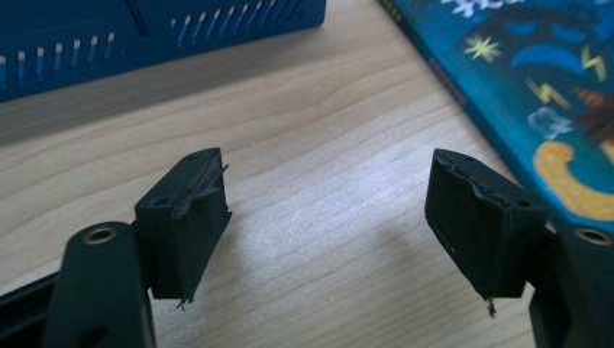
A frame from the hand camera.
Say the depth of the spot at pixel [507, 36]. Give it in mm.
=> 158 millimetres
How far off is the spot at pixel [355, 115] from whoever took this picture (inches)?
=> 5.5 inches
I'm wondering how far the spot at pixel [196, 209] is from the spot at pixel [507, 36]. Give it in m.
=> 0.171 metres
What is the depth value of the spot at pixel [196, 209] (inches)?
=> 3.0 inches
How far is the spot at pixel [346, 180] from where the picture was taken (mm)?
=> 123 millimetres
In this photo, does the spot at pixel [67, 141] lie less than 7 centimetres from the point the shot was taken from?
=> no
